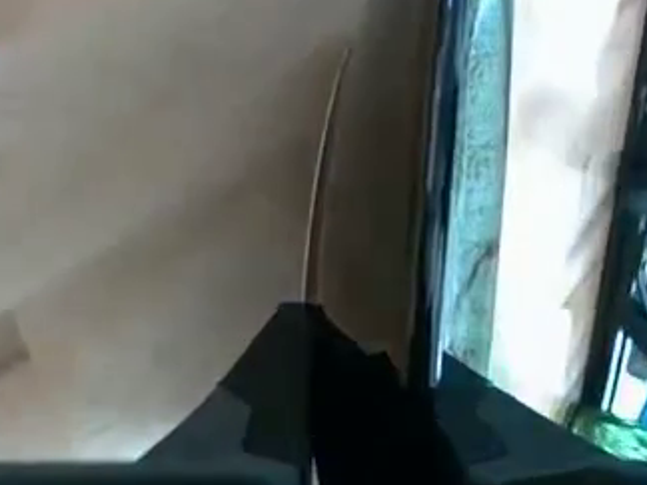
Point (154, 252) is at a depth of 5 in.
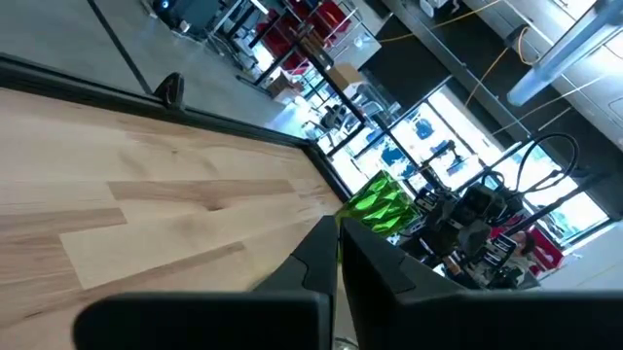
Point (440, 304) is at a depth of 2 in.
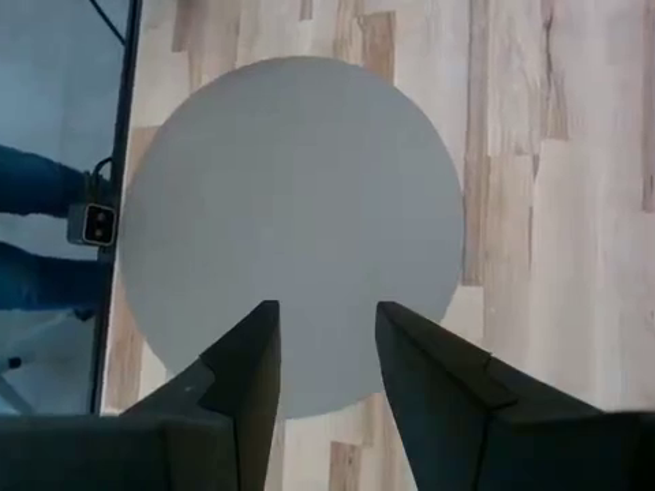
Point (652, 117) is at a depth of 16 in.
